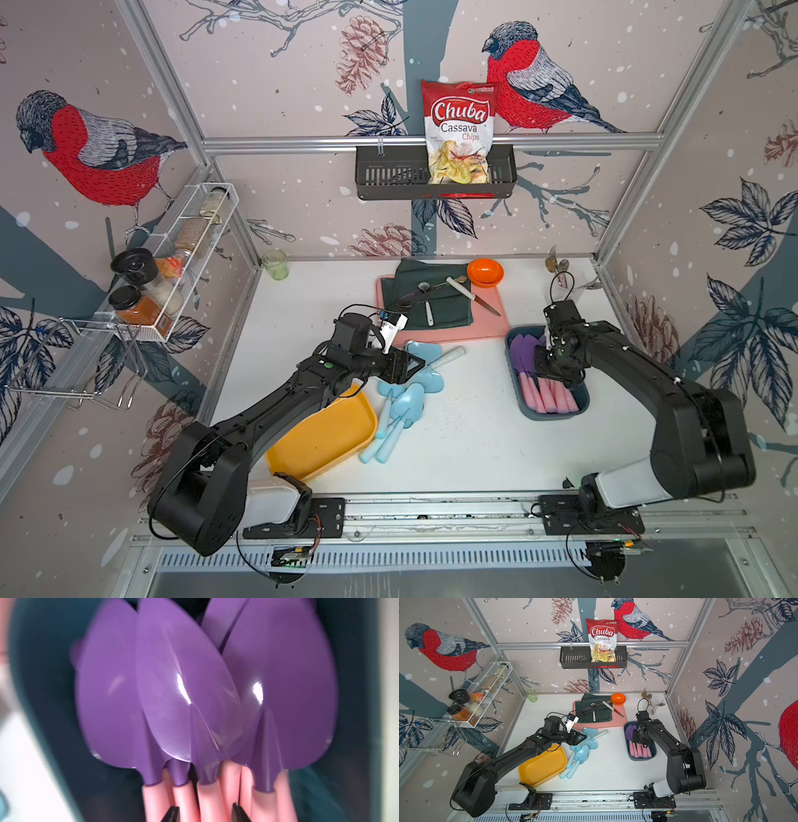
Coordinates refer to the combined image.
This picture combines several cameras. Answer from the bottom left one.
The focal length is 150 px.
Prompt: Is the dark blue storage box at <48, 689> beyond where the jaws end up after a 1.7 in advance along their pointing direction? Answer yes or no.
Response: no

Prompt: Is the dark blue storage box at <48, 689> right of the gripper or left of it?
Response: left

